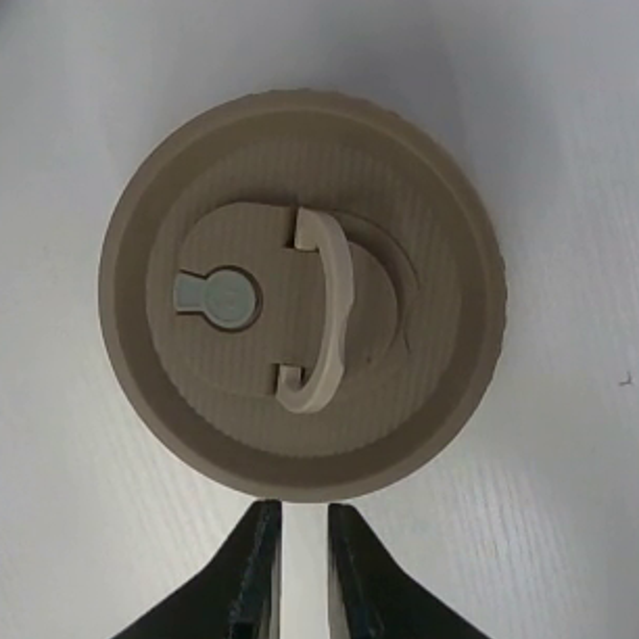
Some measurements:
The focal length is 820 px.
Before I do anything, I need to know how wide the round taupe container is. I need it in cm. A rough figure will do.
11

